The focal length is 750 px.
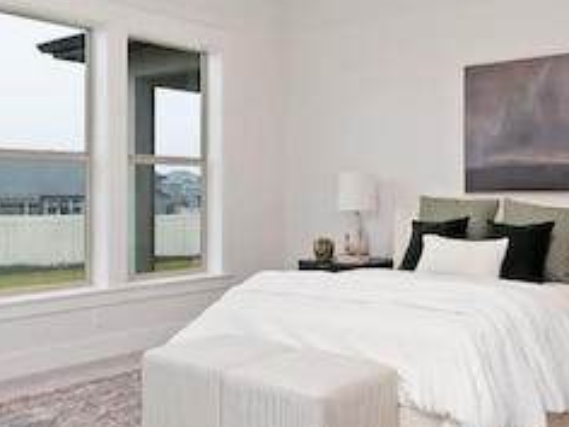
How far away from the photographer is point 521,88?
16.6 ft

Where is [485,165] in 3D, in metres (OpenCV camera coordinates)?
(1.44, -0.35, 5.25)

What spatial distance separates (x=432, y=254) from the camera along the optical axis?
4.60 metres

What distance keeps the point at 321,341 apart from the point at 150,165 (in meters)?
2.88

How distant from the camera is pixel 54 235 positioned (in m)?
5.26

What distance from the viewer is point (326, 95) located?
630cm

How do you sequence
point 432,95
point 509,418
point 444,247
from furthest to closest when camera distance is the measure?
1. point 432,95
2. point 444,247
3. point 509,418

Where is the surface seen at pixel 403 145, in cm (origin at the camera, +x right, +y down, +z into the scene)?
(94, -54, 580)

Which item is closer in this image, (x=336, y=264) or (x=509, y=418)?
(x=509, y=418)

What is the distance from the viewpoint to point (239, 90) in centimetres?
621

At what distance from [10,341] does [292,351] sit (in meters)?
2.34

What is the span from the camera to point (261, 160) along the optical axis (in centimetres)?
644

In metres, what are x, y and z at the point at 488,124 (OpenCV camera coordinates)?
(1.46, -0.64, 5.23)

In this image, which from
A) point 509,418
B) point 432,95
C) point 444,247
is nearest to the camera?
point 509,418

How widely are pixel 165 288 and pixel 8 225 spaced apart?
1.22m

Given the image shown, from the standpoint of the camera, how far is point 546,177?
16.3 ft

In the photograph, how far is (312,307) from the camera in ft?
11.6

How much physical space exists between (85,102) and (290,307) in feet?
8.45

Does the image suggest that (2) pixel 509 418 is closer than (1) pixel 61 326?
Yes

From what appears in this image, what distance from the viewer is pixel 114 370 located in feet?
16.3

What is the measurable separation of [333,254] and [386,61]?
1589mm

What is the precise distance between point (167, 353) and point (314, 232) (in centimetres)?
332

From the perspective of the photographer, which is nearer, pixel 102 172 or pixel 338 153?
pixel 102 172
